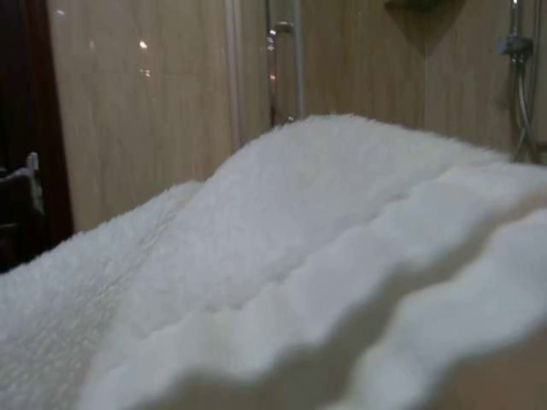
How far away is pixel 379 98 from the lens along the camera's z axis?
1150 mm

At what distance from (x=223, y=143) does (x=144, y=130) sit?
0.832 feet

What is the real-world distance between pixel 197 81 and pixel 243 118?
17.7 cm

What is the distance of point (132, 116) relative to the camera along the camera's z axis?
34.95 inches

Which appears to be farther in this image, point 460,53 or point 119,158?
point 460,53

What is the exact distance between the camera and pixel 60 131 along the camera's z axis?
0.82 meters

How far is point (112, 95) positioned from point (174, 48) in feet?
0.74

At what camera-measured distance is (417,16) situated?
118.9cm

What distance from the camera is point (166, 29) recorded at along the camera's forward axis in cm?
90.1

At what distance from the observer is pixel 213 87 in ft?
3.13

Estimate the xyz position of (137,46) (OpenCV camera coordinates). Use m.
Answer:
(-0.443, -0.388, 0.880)

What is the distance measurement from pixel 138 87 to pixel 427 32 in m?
1.17

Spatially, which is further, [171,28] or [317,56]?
[317,56]

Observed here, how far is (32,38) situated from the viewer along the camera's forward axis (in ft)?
2.59

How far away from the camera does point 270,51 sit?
1.967 ft

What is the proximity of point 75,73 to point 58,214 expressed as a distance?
0.33 m

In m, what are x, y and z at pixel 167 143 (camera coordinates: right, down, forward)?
(-0.363, -0.162, 0.923)

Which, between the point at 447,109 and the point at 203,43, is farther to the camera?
the point at 447,109

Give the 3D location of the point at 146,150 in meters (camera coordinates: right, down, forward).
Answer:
(-0.424, -0.143, 0.906)

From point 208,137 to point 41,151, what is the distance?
0.48 meters

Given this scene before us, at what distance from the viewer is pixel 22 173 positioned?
869 mm
